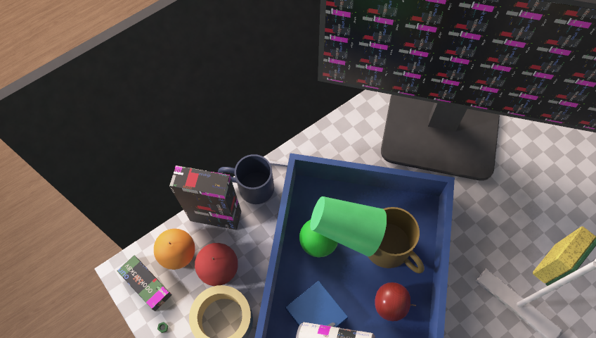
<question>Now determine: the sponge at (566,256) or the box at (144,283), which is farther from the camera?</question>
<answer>The box</answer>
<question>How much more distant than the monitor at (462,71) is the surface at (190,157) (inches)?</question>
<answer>25.0 in</answer>
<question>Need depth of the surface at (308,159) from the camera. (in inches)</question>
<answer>41.7 in</answer>
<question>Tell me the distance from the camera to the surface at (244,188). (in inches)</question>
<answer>40.9 in</answer>
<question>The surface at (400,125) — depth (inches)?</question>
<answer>45.5 in</answer>
